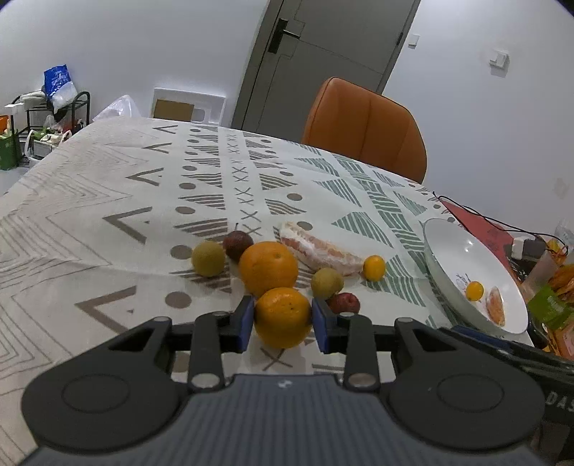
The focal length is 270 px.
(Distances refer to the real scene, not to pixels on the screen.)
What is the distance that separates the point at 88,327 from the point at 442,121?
137.5cm

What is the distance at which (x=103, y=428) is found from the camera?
0.035 meters

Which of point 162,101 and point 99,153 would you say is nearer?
point 99,153

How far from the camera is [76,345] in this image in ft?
0.361

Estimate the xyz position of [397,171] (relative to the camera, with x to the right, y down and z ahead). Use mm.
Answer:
(364, -218, 788)

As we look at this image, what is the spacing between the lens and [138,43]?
102.8cm

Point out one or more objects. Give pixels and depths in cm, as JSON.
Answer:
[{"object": "kumquat", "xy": [374, 267], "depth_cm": 23.5}, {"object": "orange chair", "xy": [364, 129], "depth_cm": 73.0}, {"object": "peeled pomelo wedge", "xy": [316, 253], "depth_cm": 22.3}, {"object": "patterned tablecloth", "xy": [118, 201], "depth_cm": 20.8}]

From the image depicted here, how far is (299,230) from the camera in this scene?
240 millimetres

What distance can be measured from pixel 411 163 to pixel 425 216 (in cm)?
44.0

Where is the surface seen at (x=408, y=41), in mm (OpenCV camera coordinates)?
(767, -1230, 1184)

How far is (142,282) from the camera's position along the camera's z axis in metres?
0.163

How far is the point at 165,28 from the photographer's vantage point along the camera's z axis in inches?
40.02

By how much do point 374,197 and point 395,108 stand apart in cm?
55.3

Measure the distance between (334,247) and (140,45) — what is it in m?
1.617

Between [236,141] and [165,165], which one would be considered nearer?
[165,165]

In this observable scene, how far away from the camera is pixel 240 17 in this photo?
3.496 feet

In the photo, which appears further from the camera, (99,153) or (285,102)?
(285,102)

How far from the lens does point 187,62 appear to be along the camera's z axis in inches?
46.82
